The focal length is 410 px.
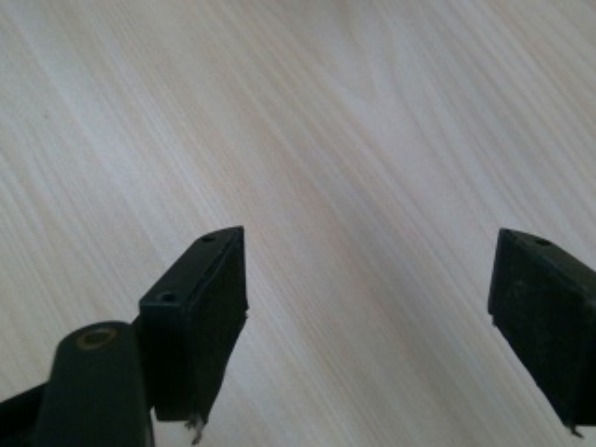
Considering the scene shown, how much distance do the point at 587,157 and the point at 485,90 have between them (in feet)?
0.203

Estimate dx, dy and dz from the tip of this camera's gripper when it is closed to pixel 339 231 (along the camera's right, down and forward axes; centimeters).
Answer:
(0.3, -0.2, 8.8)

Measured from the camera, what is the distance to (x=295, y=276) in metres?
0.200

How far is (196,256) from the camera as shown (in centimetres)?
8.7

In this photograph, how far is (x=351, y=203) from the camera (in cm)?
20.0

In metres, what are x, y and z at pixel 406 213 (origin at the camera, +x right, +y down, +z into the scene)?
(0.054, -0.005, 0.198)

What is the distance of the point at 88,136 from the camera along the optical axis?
212 mm

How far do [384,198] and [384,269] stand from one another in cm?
3.5

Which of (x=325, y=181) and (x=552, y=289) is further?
(x=325, y=181)

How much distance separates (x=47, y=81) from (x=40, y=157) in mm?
40

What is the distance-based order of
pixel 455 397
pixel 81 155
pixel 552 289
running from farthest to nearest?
pixel 81 155 → pixel 455 397 → pixel 552 289

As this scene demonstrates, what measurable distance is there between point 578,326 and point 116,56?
0.750 feet

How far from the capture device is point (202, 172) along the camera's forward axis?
0.206 m

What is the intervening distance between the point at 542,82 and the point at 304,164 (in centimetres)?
12.9

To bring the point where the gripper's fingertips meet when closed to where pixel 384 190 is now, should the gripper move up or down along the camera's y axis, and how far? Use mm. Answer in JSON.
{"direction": "up", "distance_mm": 23}

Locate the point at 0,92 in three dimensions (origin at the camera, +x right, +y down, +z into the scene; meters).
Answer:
(-0.150, -0.067, 0.217)

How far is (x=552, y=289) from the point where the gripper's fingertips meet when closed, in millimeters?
49

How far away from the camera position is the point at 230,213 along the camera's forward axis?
0.669ft

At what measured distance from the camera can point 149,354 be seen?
71 mm

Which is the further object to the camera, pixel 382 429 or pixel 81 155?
pixel 81 155

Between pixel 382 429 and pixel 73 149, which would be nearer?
pixel 382 429

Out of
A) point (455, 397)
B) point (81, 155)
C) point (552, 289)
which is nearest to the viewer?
point (552, 289)

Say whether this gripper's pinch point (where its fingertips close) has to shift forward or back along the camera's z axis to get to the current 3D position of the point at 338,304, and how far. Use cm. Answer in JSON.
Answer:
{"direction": "forward", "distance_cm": 8.6}

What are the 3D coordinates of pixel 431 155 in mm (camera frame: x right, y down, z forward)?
(67, -34, 199)

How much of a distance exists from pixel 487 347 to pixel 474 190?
0.253 ft

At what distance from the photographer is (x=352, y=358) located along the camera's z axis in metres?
0.195

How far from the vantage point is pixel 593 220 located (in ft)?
0.624
